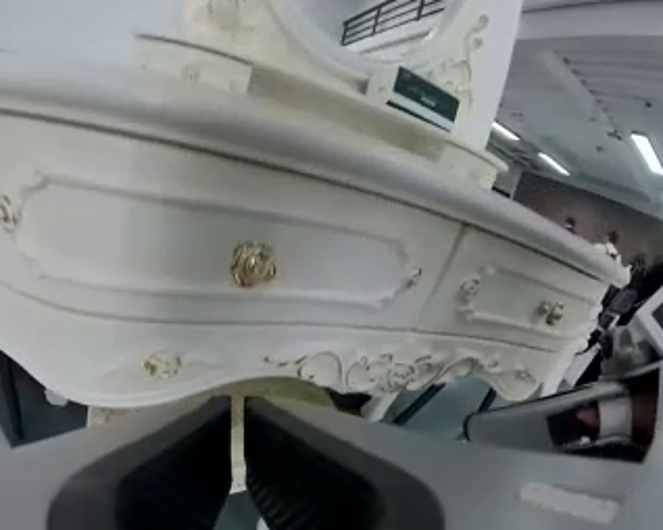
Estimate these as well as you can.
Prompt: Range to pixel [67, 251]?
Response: 0.141 m

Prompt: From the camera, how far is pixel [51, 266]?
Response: 0.140 m

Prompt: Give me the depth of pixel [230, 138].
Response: 0.158 m

